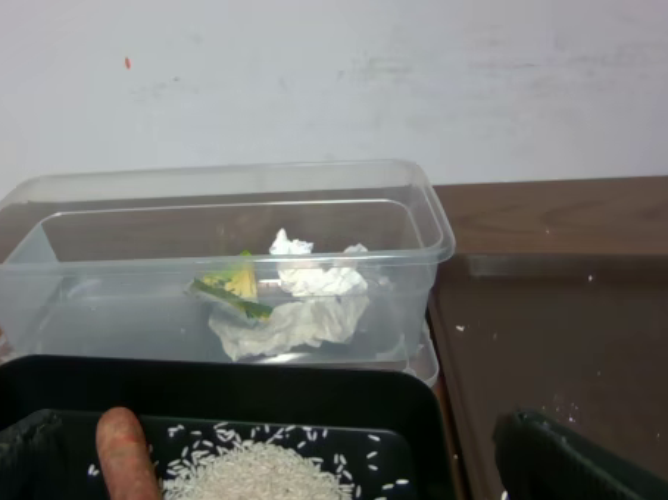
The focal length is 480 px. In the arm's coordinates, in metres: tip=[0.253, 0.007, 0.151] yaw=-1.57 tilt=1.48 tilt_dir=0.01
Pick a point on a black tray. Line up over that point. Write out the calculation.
Black tray: at (349, 402)
Where the gripper would land: below the image
Error right in the image ≈ 0.037 m
Error up in the image ≈ 0.138 m
Image right, in the arm's axes = (cos(yaw), sin(yaw)) = (cos(-1.57), sin(-1.57)) = (0.001, -1.000)
Image up, in the arm's axes = (-sin(yaw), cos(yaw)) = (1.000, 0.001)
Move = error right · image right + error up · image up = 0.037 · (0.001, -1.000) + 0.138 · (1.000, 0.001) = (0.138, -0.037) m
New position = tip + move = (0.253, 0.007) + (0.138, -0.037) = (0.391, -0.030) m
Length of the move = √(0.138² + (-0.037)²) = 0.143 m
Lined up to begin with (within 0.02 m)? 0.143 ≥ 0.02, so no
